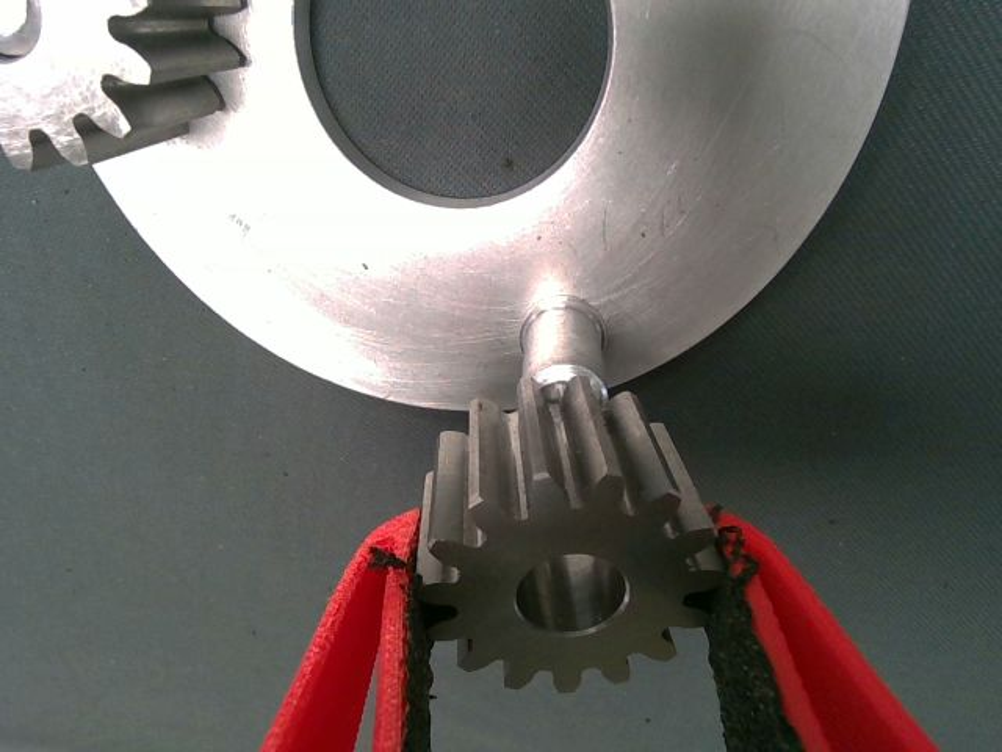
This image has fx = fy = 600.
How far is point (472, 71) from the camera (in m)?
0.10
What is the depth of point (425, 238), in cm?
11.2
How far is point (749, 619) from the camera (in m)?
0.07
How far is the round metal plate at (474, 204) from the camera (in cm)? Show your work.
Physical size ≈ 12.8 cm
Endpoints: (119, 204), (827, 204)
Size in the image = 827 - 119 = 708 px
Distance = focal length * physical size / size in the image = 600 * 12.8 / 708 = 10.8 cm
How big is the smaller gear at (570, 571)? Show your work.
Physical size ≈ 4.6 cm
Endpoints: (570, 381), (570, 690)
Size in the image = 690 - 381 = 309 px
